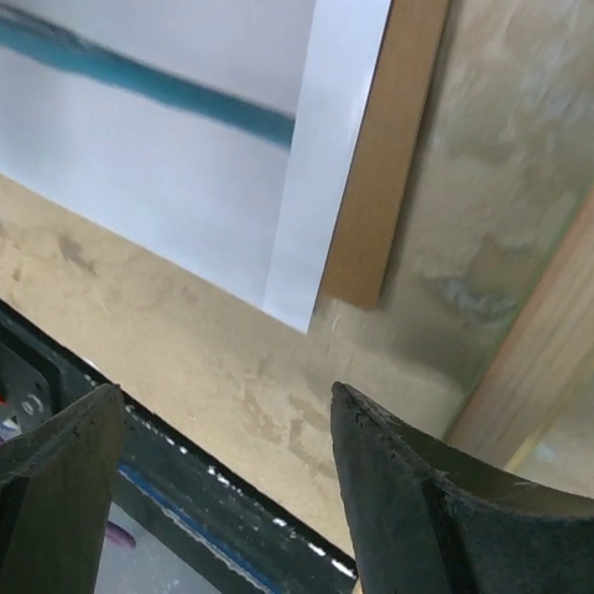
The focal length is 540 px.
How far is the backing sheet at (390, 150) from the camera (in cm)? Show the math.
True size ≈ 1.4 cm
Edge pixels: (357, 142), (413, 156)
Size in pixels = √((413 - 357)² + (156 - 142)²) = 58 px
Depth = focal length × true size / size in pixels = 540 × 1.4 / 58 = 13.0 cm
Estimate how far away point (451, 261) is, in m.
0.130
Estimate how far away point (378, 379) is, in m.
0.164
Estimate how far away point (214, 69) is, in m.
0.139
